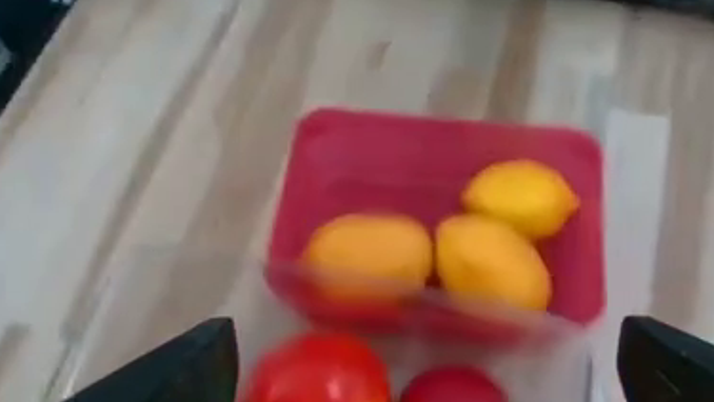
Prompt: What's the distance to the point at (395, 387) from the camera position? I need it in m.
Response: Approximately 0.364 metres.

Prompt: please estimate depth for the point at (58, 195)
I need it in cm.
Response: About 45.2 centimetres.

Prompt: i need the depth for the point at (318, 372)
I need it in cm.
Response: Its depth is about 30.0 centimetres.

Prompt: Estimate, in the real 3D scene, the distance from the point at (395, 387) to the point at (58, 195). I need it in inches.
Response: The distance is about 11.1 inches.

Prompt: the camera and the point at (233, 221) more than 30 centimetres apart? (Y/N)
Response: Y

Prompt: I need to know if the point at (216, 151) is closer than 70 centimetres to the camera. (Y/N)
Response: Y

